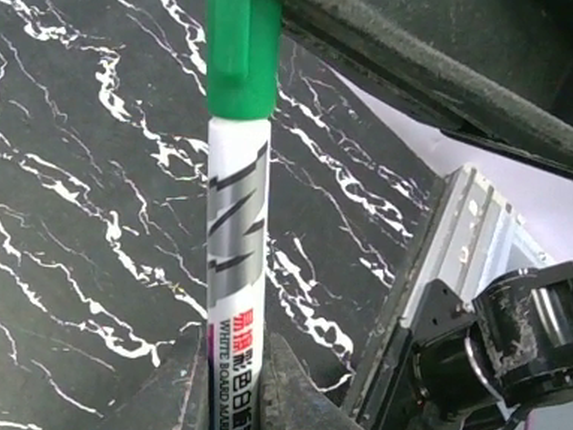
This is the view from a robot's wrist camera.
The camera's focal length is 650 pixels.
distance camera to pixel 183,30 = 551 millimeters
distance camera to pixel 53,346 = 346 millimeters
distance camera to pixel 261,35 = 93 millimeters
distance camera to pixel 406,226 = 609 millimeters
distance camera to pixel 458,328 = 481 millimeters
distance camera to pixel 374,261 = 555 millimeters
